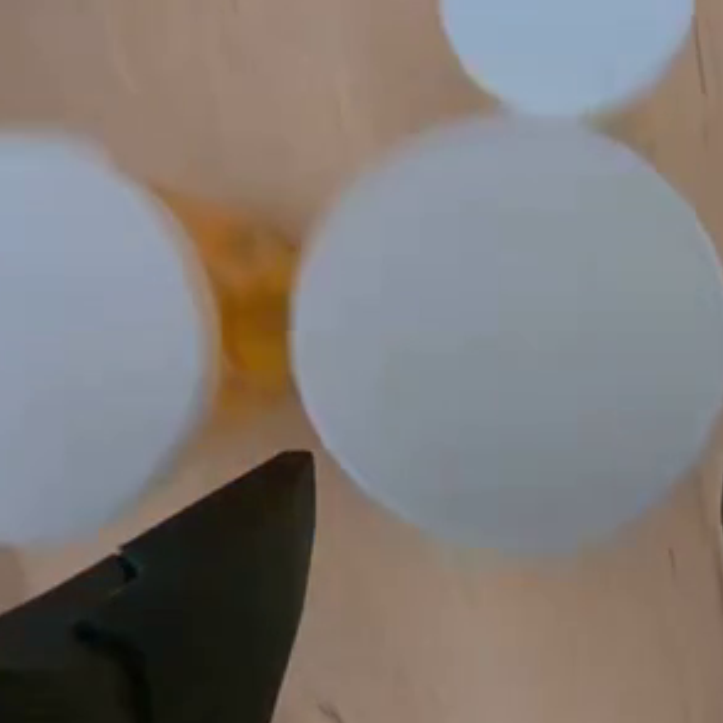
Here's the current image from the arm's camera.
[request] Tell me how wide the white cap at <512, 341> is.
a) 0.04 m
b) 0.07 m
c) 0.10 m
d) 0.15 m
[reply] a)
[request] Work out how far the white cap at <512, 341> is from the camera's viewpoint.
a) 0.18 m
b) 0.08 m
c) 0.38 m
d) 0.04 m
[reply] b)
